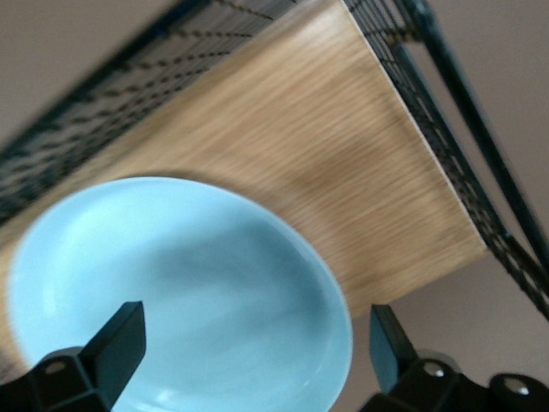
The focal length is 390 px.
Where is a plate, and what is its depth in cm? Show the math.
Position in the image: (248, 321)
Edge pixels: (9, 294), (342, 294)
Apparent span = 342 − 9 = 333 px
Actual span ≈ 17.4 cm
Distance = focal length × actual span ÷ apparent span = 390 × 17.4 ÷ 333 = 20.4 cm
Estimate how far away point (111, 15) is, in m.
0.32
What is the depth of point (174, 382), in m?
0.22
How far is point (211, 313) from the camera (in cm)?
21.0
